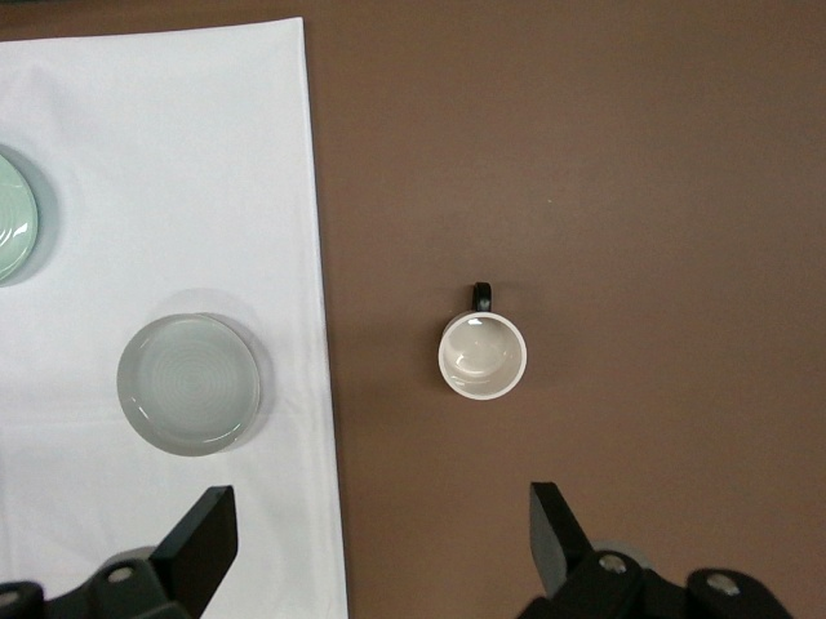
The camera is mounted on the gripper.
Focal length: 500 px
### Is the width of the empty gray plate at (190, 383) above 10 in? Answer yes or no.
No

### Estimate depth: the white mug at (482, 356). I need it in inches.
Approximately 24.2 in.

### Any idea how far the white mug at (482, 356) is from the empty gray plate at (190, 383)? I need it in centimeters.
It's about 37.0 cm.

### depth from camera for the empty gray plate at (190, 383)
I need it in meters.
Estimated at 0.632 m.

